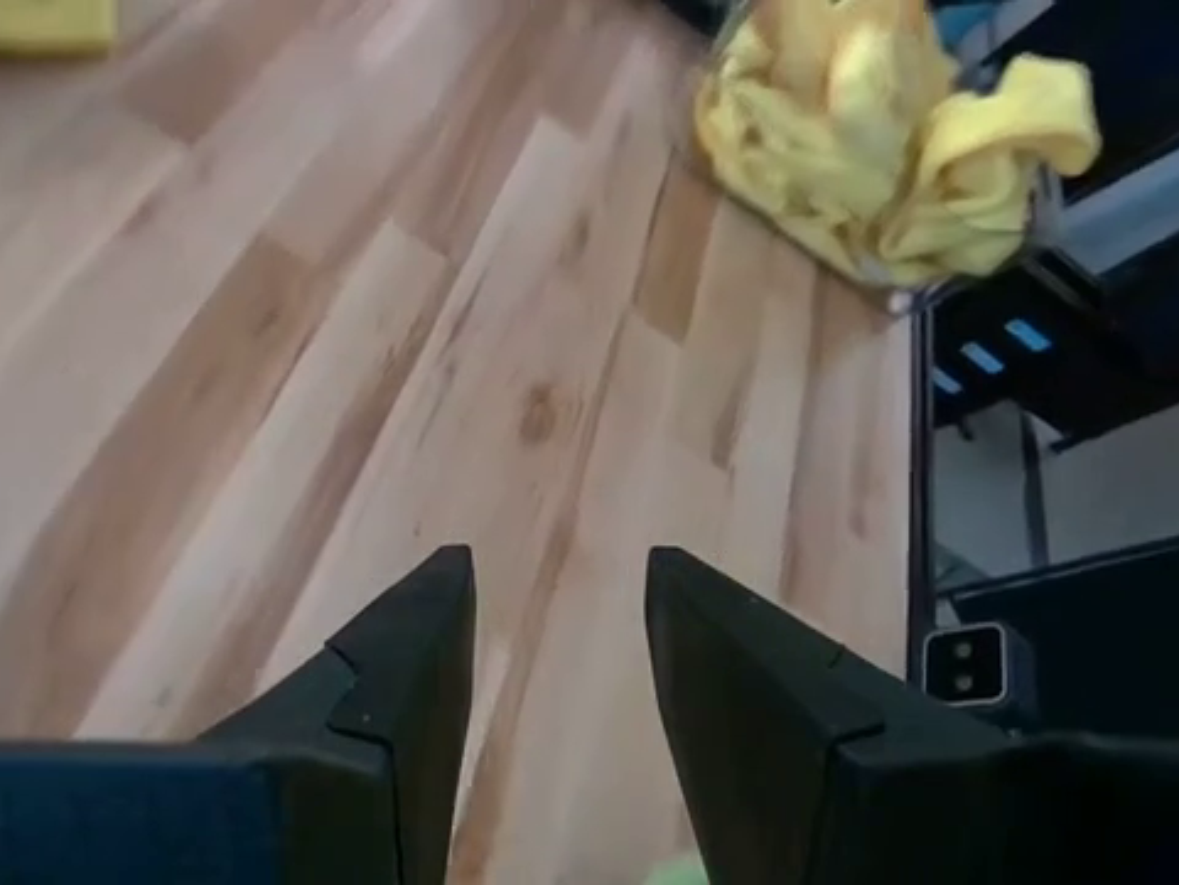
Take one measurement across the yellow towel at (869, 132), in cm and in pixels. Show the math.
Physical span ≈ 21.1 cm
Edge pixels: (715, 70), (1027, 197)
Apparent span = √((1027 - 715)² + (197 - 70)²) = 337 px
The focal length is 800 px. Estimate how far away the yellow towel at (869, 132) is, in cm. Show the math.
Distance from the camera = focal length × physical span / apparent span = 800 × 21.1 / 337 = 50.1 cm
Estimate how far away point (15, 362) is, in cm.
28.2
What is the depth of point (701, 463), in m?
0.426
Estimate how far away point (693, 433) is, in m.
0.432
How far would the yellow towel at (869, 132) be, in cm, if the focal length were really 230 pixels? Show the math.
Distance from the camera = focal length × physical span / apparent span = 230 × 21.1 / 337 = 14.4 cm
